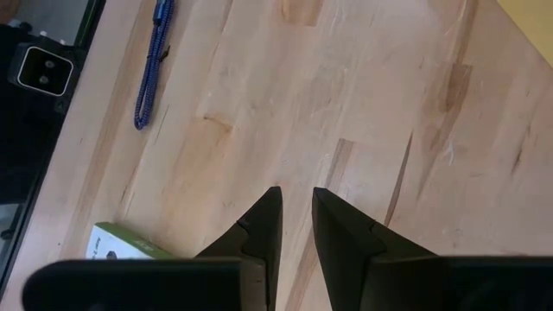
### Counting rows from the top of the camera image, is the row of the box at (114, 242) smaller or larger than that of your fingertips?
larger

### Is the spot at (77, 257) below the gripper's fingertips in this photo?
yes

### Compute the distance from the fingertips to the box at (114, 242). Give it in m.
0.210m

